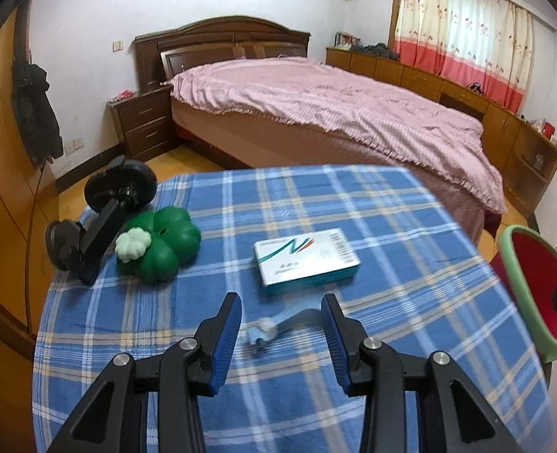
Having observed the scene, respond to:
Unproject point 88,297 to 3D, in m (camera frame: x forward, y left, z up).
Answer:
(0.180, 0.202, -0.071)

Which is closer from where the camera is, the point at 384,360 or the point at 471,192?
the point at 384,360

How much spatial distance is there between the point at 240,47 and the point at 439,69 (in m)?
2.409

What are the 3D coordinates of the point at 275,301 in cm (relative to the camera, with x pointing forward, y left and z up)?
(19.5, 0.2, -6.4)

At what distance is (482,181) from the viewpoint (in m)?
0.512

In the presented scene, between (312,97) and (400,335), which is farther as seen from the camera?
(312,97)

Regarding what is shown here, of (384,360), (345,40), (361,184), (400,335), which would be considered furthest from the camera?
(345,40)

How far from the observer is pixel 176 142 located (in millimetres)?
1629

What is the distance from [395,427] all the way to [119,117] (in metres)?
1.781

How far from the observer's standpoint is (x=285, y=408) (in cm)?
13.0

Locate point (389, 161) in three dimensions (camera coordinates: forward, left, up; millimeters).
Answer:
(675, -351, 213)

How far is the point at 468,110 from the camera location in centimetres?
182.1

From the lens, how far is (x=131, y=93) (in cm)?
131.1

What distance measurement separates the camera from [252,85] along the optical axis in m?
1.148

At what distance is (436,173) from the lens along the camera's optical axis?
59.1 cm

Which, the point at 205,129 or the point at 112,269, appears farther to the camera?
the point at 205,129

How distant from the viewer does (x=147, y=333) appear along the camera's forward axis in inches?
6.48

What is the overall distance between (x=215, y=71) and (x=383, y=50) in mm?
2281

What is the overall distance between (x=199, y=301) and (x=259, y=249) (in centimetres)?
7.1

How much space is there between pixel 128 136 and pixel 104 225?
1.545 meters

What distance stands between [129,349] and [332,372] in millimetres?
169

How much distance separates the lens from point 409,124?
79.1 centimetres

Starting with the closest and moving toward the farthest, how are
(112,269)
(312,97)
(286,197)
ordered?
(112,269) < (286,197) < (312,97)
